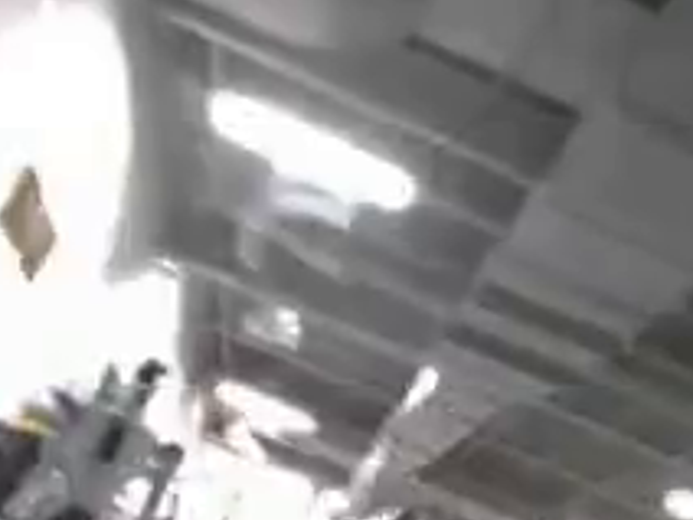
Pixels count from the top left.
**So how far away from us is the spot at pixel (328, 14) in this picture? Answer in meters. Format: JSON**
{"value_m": 5.58}

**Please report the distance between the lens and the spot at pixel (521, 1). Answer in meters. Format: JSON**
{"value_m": 5.24}

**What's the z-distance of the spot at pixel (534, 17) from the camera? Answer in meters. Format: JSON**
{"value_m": 5.28}

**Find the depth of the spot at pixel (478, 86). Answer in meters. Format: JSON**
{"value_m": 6.25}

